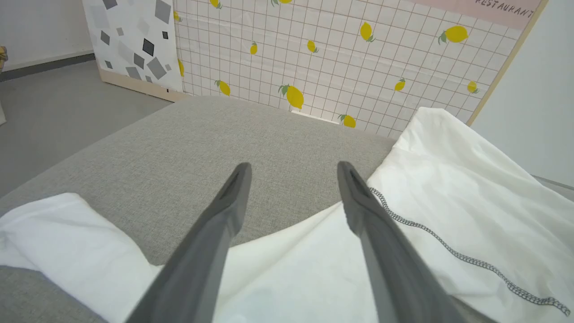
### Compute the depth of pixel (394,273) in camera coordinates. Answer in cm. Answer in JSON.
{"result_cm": 7.1}

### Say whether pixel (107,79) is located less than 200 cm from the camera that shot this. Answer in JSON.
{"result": true}

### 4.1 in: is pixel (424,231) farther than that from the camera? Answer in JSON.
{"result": true}

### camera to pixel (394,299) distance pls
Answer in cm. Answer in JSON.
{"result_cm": 6.5}

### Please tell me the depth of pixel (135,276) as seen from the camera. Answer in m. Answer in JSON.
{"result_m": 0.169}

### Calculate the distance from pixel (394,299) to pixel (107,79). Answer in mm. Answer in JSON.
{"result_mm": 1638}

